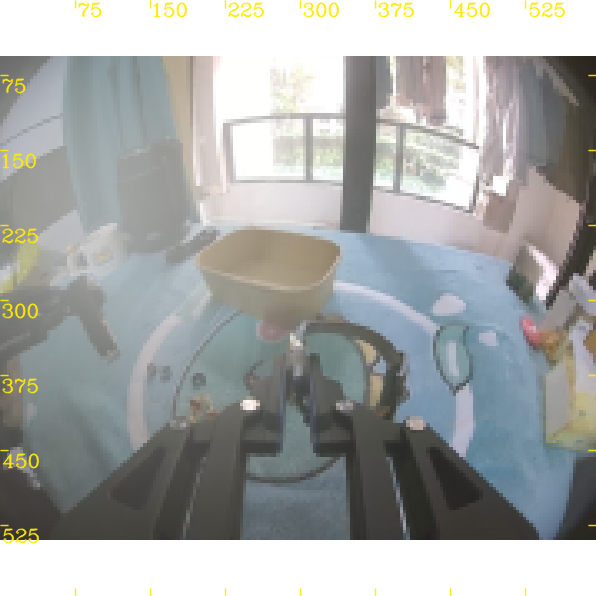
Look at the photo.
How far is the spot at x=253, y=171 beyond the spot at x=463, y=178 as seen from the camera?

19.4 in.

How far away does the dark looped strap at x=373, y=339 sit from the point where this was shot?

5.2 in.

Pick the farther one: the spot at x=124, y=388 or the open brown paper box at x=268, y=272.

The open brown paper box at x=268, y=272.

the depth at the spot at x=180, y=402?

6.8 in.

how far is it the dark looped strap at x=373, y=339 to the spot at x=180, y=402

6.6 in.

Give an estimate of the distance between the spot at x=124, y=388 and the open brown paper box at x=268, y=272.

9.1 in.

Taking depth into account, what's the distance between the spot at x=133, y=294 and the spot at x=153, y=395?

7.6 in.

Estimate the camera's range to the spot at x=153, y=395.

6.9 in.

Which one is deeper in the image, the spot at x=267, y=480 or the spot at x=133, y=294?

The spot at x=133, y=294.

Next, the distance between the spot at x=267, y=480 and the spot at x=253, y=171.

84.8 in.

